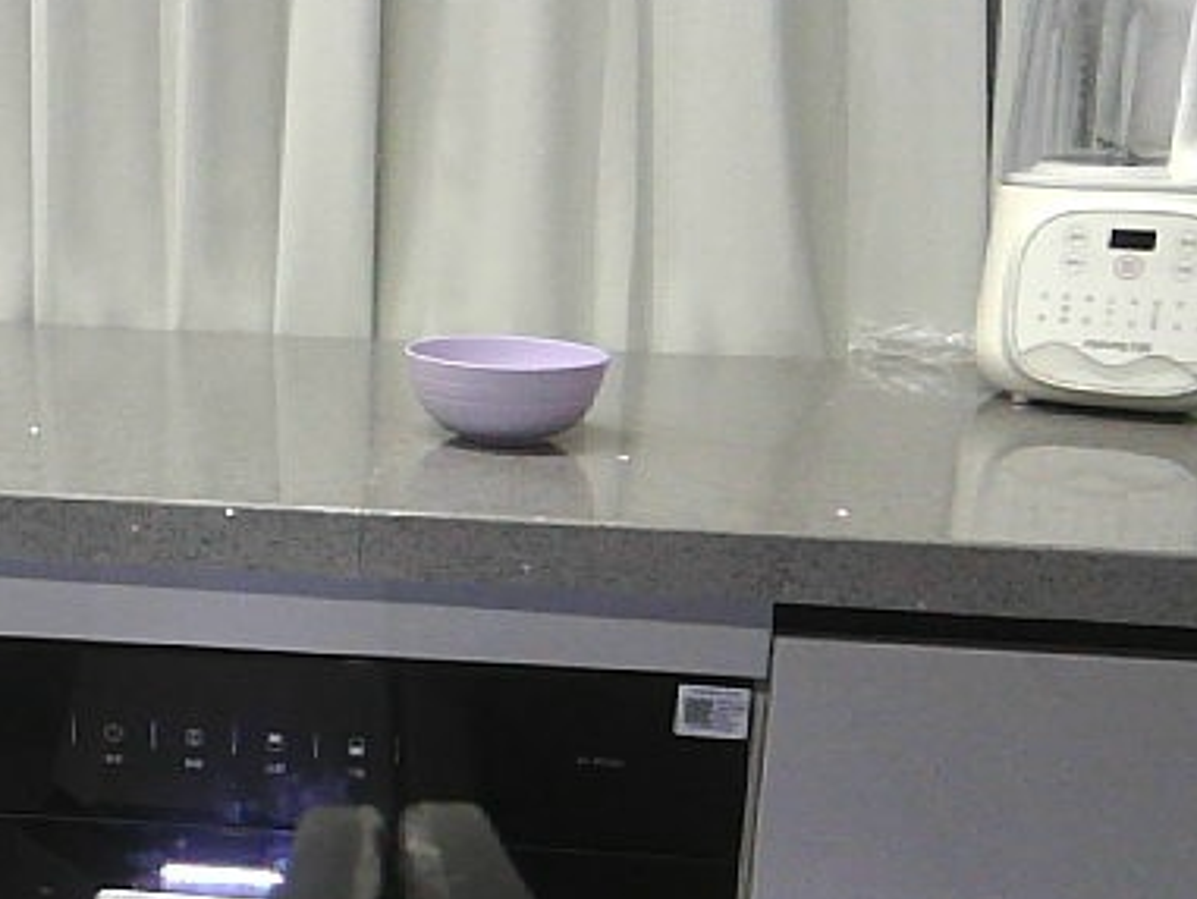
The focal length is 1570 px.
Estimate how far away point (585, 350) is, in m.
1.05
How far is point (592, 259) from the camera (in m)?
1.44
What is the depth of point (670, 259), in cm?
143.6
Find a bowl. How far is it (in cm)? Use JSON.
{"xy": [501, 391], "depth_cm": 96.5}
